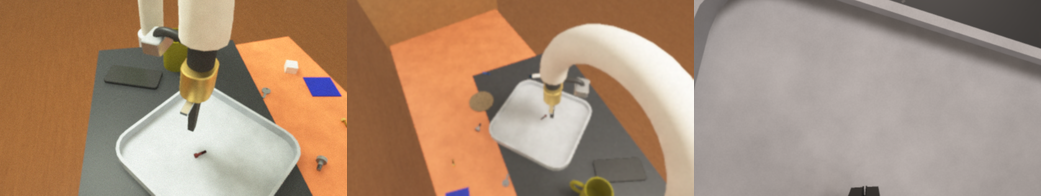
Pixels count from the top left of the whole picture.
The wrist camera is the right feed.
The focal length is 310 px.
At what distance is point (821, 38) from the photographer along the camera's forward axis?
0.20m

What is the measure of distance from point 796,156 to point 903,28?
0.362 feet

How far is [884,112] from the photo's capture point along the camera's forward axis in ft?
0.67

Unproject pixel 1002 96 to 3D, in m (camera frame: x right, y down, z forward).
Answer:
(0.090, -0.001, 0.199)

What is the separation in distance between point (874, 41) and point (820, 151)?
0.08 m

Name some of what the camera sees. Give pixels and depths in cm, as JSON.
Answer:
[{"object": "tray", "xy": [864, 112], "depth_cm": 20.4}]

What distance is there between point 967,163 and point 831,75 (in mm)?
109

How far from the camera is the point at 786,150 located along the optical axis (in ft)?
0.69

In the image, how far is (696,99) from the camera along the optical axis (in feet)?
0.68

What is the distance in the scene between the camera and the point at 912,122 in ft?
0.67

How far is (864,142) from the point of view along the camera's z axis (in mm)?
206

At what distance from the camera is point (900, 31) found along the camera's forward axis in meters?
0.20

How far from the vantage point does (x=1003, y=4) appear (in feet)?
0.65

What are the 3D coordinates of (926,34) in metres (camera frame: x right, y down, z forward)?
(0.038, -0.041, 0.198)

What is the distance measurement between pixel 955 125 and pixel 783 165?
11.8cm
